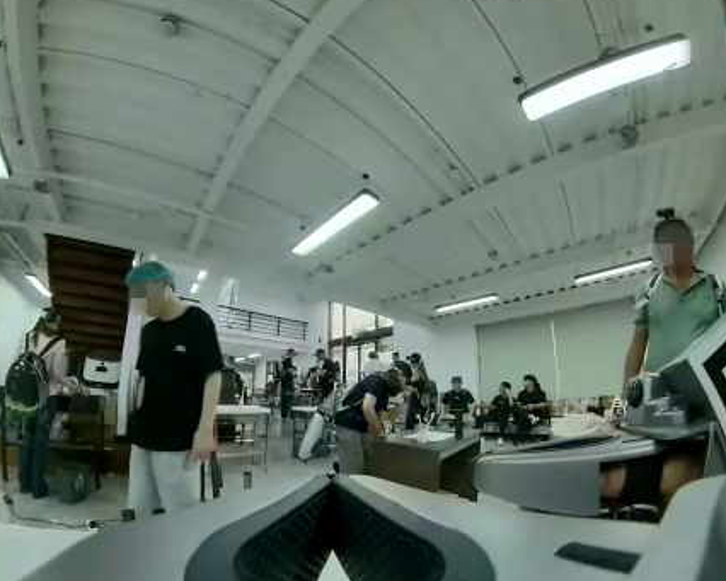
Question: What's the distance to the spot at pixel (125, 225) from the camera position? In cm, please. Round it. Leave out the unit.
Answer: 221

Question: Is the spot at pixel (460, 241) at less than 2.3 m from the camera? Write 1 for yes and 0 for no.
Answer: 0

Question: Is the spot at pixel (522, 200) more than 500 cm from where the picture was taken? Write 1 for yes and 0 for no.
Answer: 0

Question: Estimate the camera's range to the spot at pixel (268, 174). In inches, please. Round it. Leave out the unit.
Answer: 83

